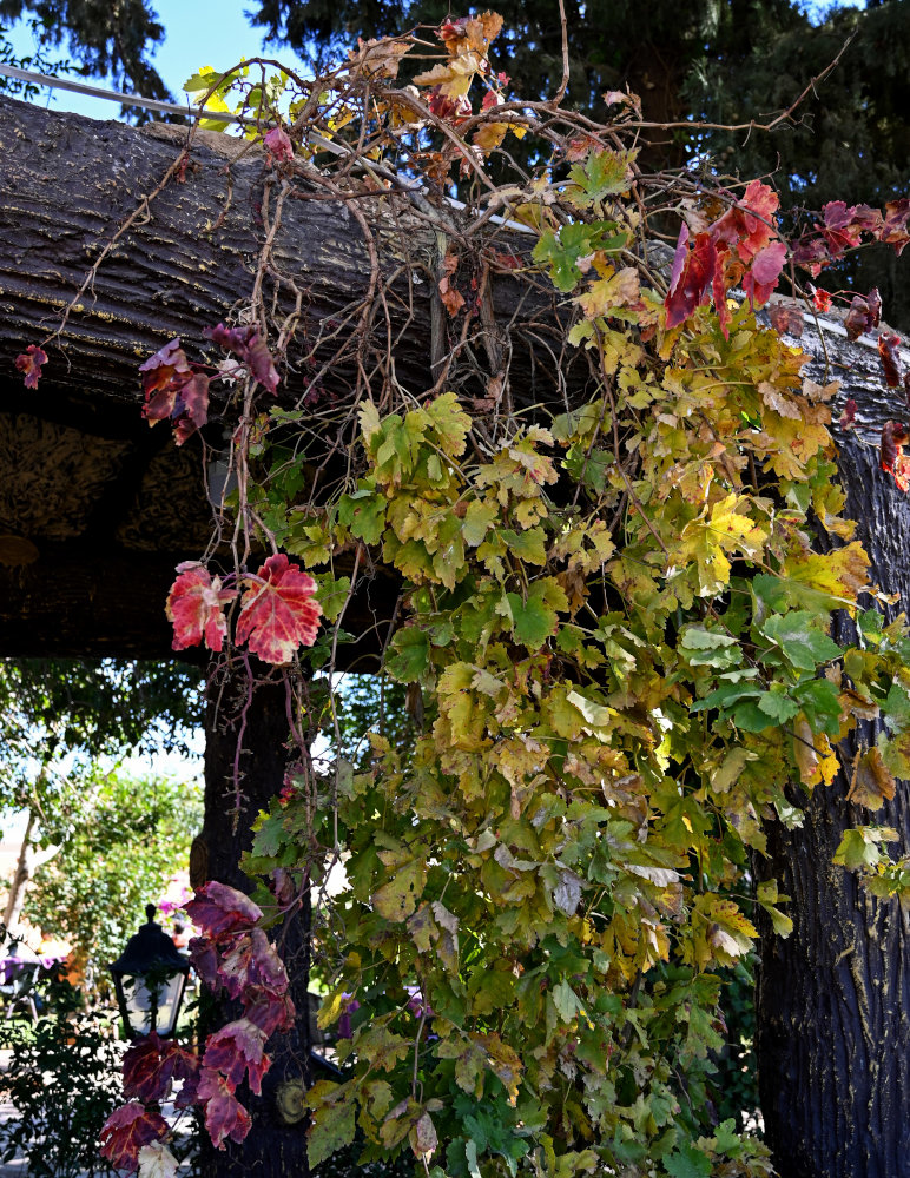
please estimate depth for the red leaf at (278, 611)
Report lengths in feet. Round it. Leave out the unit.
5

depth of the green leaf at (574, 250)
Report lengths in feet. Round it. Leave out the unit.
5

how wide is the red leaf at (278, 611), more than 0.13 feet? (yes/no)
Yes.

